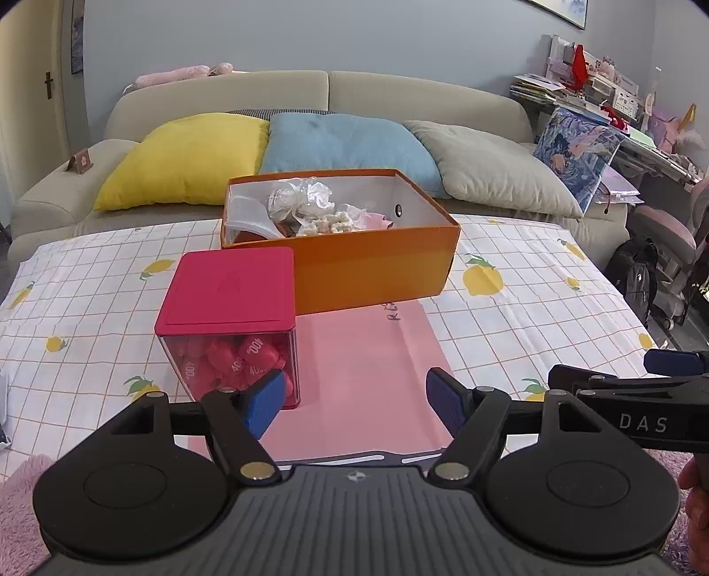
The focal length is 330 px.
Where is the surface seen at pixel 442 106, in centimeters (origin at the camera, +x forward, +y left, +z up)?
(119.0, -36.2, 79.5)

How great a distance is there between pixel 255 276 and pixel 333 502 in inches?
9.88

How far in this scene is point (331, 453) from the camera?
279 millimetres

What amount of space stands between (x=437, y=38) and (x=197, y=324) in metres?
1.568

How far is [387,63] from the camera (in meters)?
1.193

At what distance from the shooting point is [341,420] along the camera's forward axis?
307 millimetres

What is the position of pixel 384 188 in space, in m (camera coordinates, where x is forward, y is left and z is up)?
(0.559, -0.051, 0.188)

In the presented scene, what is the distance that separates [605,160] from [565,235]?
14.22 inches

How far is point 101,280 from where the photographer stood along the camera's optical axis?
432 millimetres

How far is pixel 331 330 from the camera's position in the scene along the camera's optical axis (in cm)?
39.8

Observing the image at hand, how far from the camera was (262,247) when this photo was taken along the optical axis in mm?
329

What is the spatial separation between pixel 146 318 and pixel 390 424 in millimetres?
339

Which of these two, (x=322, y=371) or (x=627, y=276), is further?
(x=627, y=276)

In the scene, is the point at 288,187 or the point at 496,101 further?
the point at 496,101

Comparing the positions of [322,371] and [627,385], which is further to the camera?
[322,371]

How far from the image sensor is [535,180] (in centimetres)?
70.3

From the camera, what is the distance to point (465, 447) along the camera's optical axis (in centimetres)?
6.8

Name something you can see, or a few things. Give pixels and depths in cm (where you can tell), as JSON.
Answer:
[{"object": "sofa", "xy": [399, 89], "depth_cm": 115.2}, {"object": "orange box", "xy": [368, 270], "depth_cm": 39.7}, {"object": "red-lidded clear container", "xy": [230, 327]}, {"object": "pink mat", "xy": [364, 354], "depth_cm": 37.3}]
